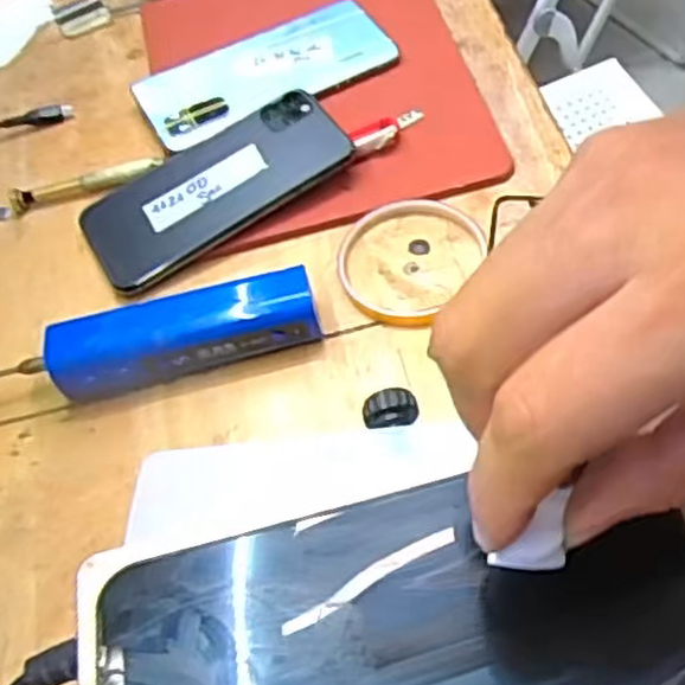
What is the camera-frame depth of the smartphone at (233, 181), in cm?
47.2
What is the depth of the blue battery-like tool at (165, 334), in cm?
41.2
